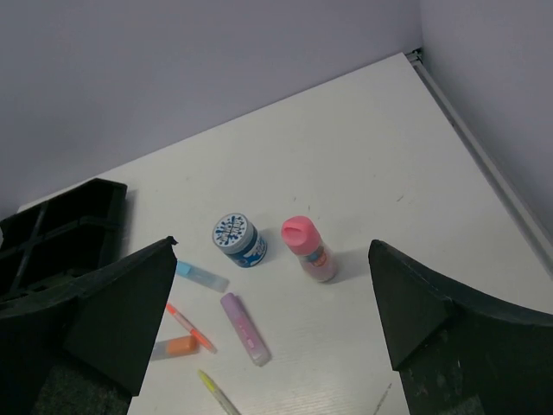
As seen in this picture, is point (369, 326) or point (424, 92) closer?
point (369, 326)

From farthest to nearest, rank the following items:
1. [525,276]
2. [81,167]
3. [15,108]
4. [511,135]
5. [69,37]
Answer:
[81,167] > [15,108] > [69,37] > [511,135] > [525,276]

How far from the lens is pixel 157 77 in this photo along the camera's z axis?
71.4 centimetres

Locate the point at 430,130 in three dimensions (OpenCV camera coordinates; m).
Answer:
(0.252, -0.129, 0.579)

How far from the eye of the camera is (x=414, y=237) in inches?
18.99

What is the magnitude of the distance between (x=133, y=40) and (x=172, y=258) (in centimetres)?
65.3

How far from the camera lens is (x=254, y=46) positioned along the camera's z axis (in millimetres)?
687

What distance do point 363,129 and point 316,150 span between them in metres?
0.095

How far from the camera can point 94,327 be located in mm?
88

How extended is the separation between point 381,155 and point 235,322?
36.3cm

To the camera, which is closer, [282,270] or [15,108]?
[282,270]

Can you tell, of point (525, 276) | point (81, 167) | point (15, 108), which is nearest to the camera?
point (525, 276)

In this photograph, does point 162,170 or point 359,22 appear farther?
point 162,170

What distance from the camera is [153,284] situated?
12.7 cm

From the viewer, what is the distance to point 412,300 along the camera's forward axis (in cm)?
9.9

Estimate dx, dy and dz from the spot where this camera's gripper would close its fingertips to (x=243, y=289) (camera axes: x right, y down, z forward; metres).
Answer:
(-0.059, 0.114, 0.388)

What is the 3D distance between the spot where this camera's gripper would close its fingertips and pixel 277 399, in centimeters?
36.0

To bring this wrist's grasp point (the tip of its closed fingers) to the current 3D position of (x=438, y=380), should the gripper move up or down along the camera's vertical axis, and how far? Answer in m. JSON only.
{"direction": "down", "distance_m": 0.024}

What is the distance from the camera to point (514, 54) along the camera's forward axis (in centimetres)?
40.0

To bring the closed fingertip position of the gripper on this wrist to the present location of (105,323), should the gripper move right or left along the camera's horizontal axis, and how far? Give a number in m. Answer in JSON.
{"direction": "left", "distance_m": 0.044}

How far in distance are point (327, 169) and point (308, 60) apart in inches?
10.67

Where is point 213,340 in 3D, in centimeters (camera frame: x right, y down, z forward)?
(-10.5, 20.2, 50.5)

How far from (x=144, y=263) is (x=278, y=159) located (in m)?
0.570

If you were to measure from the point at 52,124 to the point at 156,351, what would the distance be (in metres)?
0.590

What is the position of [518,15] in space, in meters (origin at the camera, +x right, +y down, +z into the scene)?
(0.260, -0.210, 0.372)

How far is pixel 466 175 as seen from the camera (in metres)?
0.507

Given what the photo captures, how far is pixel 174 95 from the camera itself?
75.2 centimetres
